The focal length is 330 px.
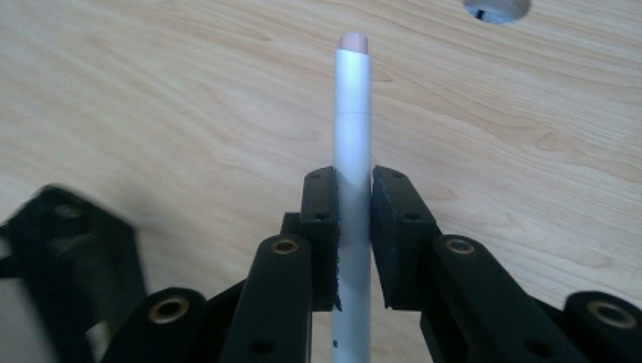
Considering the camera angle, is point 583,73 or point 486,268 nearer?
point 486,268

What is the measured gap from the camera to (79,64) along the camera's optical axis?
0.259 meters

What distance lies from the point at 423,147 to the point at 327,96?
73mm

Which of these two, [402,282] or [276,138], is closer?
[402,282]

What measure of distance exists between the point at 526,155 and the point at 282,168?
0.149 metres

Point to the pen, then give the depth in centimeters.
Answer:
(353, 97), 9.9 centimeters

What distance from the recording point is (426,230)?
74mm

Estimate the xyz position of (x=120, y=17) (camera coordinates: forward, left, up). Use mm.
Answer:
(276, 169, 139)

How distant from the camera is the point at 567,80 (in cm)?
21.6

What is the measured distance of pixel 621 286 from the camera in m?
0.167

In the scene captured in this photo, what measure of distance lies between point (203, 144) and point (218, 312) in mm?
174

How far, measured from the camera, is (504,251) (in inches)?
7.02

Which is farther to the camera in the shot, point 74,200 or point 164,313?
point 74,200

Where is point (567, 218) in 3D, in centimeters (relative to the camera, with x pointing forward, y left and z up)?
(18.3, -13.8, -2.1)

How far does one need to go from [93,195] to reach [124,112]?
6.4cm

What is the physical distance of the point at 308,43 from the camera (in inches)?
9.74

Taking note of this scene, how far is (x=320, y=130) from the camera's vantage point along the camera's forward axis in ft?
0.712

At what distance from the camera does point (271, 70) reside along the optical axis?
24.0 cm
